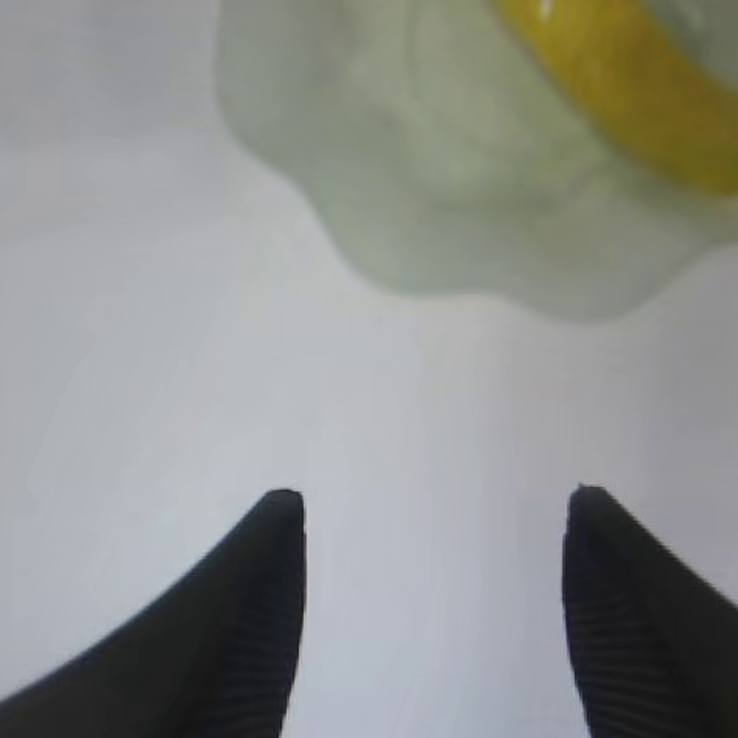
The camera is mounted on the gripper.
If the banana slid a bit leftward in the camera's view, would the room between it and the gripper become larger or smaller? smaller
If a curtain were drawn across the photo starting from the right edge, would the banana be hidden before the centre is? yes
